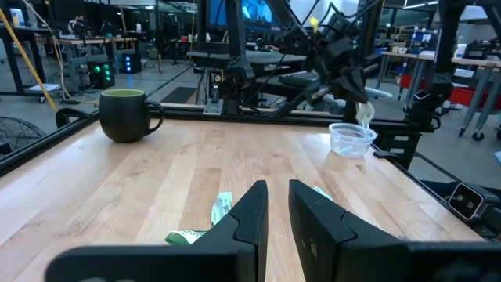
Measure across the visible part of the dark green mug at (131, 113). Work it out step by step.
Actual size: about 11.7 cm
Opposite edges: (131, 89), (131, 142)
Size in pixels = 142 - 89 = 53 px
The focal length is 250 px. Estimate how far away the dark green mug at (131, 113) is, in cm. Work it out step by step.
Distance = focal length * actual size / size in pixels = 250 * 11.7 / 53 = 55.2 cm
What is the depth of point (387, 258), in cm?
4.1
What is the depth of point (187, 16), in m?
4.485
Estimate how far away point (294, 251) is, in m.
0.308
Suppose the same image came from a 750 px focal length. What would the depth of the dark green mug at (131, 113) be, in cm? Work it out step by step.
Distance = focal length * actual size / size in pixels = 750 * 11.7 / 53 = 165.6 cm
